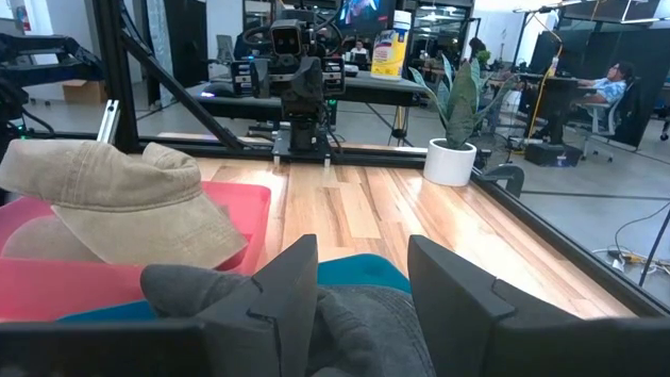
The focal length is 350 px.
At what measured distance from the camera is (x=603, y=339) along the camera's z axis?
0.128 ft

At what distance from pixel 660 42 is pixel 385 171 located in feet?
13.560

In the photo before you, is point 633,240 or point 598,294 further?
point 633,240

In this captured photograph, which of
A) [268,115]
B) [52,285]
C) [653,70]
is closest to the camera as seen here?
[52,285]

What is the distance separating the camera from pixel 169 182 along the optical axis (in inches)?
12.74

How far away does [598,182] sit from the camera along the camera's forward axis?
3.160m

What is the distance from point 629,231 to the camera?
91.01 inches

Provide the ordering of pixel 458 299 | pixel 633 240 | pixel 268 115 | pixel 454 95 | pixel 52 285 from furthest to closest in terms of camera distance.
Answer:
pixel 633 240 > pixel 268 115 > pixel 454 95 > pixel 52 285 > pixel 458 299

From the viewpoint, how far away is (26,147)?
28.2 centimetres

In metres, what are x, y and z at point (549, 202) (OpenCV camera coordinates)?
(1.647, 0.111, 2.633)

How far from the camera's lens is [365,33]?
42.75 inches

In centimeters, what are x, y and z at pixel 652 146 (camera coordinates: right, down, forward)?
(388.0, -51.3, 418.6)

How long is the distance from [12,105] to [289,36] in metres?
0.598

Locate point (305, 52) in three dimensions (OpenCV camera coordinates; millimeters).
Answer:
(-47, -216, 549)

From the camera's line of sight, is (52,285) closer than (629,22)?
Yes

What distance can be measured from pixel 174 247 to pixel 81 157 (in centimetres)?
10.9

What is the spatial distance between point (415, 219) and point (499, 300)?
1.628ft

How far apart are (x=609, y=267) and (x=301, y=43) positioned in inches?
21.12

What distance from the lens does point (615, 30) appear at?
3.424 m

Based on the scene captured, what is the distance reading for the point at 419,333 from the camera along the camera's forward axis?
231 mm

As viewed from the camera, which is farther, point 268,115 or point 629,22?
point 629,22

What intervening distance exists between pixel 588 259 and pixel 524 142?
3.488 metres

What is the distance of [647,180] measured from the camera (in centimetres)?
334.3
